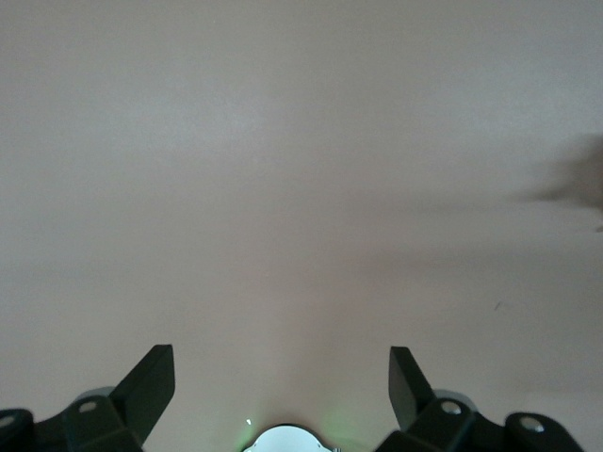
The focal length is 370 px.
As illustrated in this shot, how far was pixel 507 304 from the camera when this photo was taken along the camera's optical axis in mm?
641

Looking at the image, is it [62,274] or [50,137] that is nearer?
[50,137]

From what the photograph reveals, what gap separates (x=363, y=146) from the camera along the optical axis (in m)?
0.599

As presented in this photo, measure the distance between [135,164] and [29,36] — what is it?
25.6 centimetres

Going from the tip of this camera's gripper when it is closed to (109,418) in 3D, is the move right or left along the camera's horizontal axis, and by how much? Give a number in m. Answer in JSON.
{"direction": "left", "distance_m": 0.043}

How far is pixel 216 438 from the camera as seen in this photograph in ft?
2.378

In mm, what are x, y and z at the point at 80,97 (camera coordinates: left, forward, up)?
(373, 602, 221)

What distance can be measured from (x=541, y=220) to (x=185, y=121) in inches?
24.34

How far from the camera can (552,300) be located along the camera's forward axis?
636 millimetres

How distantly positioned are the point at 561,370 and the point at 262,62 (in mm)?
754

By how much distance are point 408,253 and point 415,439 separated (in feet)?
1.860

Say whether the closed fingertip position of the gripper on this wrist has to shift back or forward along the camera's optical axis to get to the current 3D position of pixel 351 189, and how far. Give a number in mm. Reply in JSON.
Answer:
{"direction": "forward", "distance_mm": 449}

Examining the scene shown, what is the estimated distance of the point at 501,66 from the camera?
56.5 centimetres

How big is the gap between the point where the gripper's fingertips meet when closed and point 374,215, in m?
0.482

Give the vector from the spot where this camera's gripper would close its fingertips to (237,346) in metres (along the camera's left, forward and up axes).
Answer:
(0.114, 0.517, -0.155)

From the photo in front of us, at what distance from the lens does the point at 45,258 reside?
0.663 metres

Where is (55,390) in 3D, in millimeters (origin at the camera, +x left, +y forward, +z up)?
(495, 719, -319)

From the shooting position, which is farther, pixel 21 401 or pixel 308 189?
pixel 21 401

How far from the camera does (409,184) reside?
0.607 metres

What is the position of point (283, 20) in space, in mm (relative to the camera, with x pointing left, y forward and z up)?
(33, 566, 327)

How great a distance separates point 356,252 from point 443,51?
34.9 centimetres

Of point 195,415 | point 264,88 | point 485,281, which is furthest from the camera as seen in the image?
point 195,415

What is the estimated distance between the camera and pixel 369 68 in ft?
1.884

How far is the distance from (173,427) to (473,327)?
0.611 meters

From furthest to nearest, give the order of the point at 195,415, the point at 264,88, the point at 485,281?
the point at 195,415 → the point at 485,281 → the point at 264,88

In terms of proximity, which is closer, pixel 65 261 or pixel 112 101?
pixel 112 101

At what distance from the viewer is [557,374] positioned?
66.3cm
